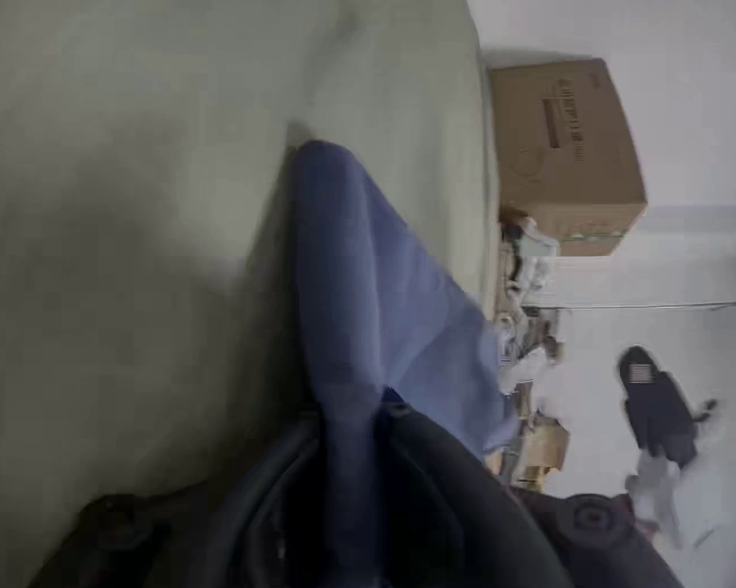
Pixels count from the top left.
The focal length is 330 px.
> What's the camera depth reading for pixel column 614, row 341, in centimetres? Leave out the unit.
251.7
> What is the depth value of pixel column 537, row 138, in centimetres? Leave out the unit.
89.2
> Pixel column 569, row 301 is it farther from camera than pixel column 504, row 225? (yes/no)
Yes
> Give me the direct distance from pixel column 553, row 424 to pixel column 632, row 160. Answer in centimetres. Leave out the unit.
236.7
